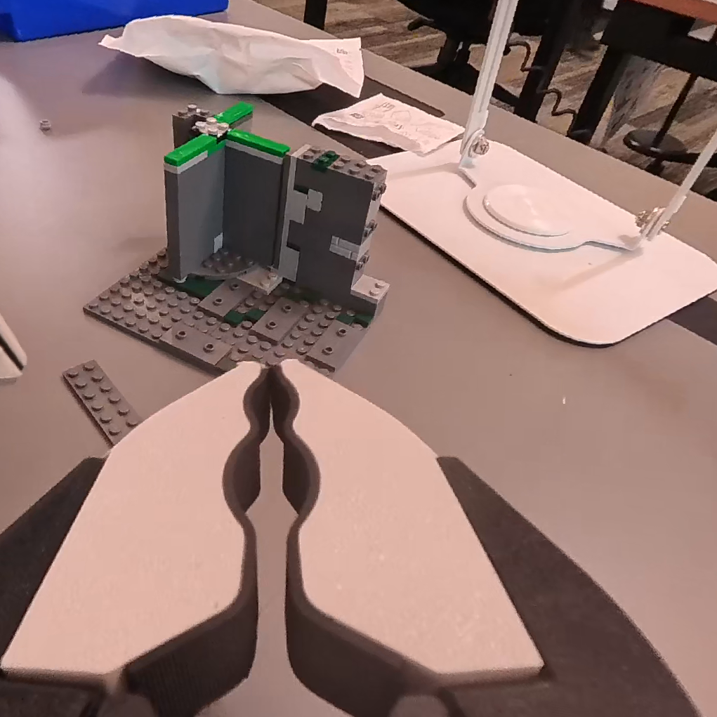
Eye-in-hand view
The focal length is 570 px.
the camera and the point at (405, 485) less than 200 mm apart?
Yes
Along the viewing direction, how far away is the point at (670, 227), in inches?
18.3
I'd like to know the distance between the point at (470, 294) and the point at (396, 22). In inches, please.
148.2
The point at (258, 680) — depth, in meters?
0.169
